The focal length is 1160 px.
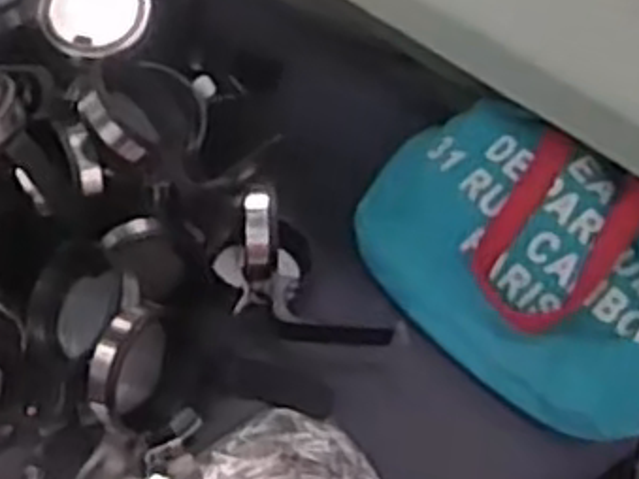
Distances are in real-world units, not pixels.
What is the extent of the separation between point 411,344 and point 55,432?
8.71 inches

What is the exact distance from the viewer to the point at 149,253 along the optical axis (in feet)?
2.243

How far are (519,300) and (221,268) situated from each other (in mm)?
184

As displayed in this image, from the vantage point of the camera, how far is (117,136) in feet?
2.161

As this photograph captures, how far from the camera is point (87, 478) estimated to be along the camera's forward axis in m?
0.612

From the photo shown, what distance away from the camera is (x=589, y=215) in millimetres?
687

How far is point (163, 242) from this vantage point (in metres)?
0.687

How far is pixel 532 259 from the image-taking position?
69.2 cm

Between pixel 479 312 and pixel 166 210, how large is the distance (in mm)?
193

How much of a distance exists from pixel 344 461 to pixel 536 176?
0.207m

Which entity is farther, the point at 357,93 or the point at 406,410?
the point at 357,93

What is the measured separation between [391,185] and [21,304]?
244 millimetres

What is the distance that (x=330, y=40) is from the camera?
0.946 meters

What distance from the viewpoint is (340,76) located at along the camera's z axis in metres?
0.910

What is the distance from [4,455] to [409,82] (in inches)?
18.43

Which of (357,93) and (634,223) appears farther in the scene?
(357,93)

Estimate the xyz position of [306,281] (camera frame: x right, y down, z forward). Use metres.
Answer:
(-0.009, 0.026, 0.717)

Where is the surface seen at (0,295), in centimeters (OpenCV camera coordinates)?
(-17.5, 3.0, 62.5)

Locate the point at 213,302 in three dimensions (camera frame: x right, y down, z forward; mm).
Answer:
(-63, 38, 688)

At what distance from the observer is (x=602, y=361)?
0.653 meters
